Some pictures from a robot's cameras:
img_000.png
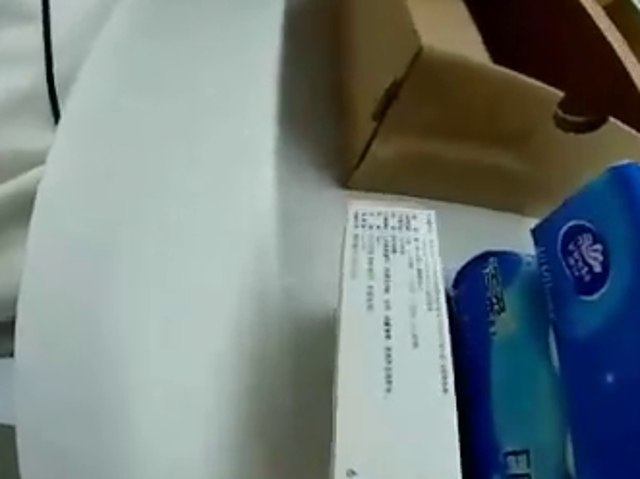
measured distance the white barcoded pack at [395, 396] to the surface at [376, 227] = 0.053 metres
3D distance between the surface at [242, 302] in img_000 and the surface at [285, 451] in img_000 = 0.064 metres
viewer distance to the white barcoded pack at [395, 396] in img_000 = 0.090 metres
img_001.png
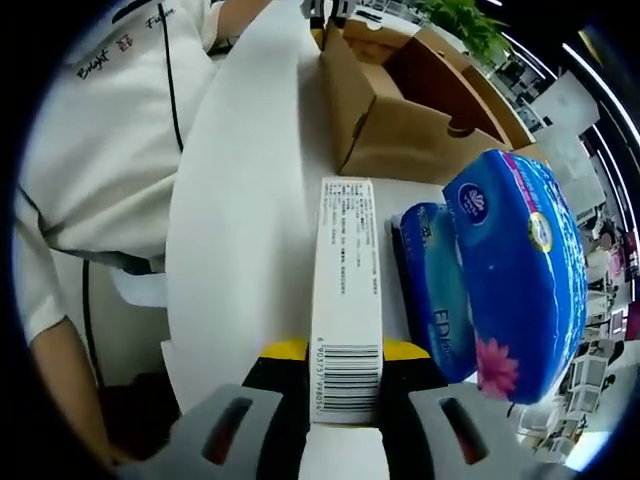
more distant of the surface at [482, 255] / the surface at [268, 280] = The surface at [268, 280]
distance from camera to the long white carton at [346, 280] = 0.095 metres
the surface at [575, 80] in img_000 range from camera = 0.229 metres
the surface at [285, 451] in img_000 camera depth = 0.145 metres
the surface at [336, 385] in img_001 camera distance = 0.072 metres
